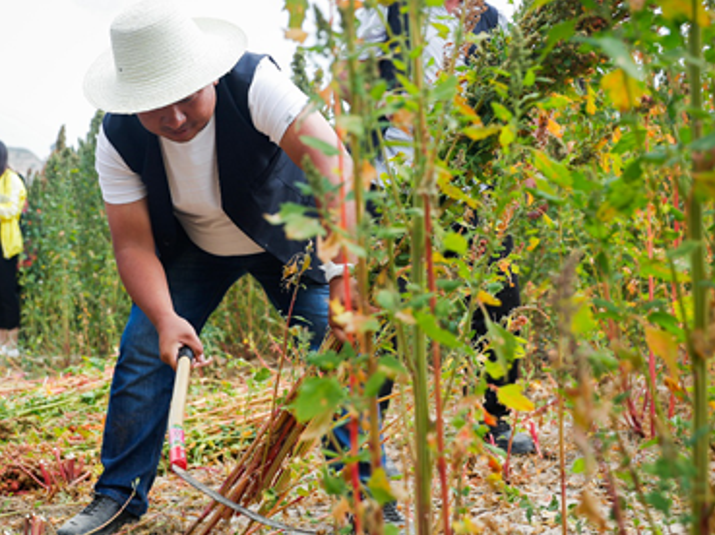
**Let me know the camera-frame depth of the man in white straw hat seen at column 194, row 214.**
Around 2.36 m.

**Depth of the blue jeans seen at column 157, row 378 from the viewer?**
Around 2.30 m.

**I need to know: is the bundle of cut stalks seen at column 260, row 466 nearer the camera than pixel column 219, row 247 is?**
Yes.

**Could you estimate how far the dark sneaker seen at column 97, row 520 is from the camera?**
Around 2.17 m.

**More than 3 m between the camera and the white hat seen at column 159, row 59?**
No.

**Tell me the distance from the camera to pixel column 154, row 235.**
Around 2.37 m.

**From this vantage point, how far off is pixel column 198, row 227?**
Around 2.41 m.

